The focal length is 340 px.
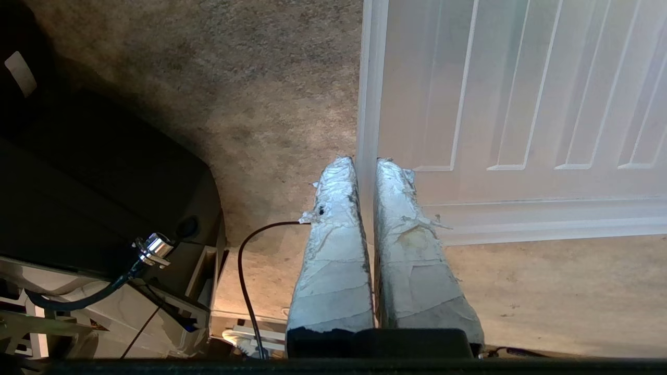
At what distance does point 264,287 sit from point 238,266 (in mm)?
138

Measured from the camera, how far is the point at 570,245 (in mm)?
563

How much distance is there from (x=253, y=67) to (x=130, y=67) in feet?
0.502

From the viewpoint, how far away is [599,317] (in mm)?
808

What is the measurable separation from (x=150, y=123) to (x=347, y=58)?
11.72 inches

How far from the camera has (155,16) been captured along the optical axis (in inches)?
12.85

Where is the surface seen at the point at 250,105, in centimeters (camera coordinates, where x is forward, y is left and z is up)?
(40.2, 10.1, 10.0)

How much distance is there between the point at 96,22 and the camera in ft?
1.123

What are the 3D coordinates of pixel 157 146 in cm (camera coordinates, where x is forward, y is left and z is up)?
(44.9, 23.9, 5.8)

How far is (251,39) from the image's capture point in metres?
0.330

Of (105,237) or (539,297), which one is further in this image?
(539,297)

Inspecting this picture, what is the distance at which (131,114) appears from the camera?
1.462ft

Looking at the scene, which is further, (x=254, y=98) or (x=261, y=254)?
(x=261, y=254)

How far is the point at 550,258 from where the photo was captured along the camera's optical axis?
0.606m

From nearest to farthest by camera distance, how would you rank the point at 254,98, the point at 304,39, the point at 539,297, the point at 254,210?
the point at 304,39 → the point at 254,98 → the point at 254,210 → the point at 539,297

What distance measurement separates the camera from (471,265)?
676mm

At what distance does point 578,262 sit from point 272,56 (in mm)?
631
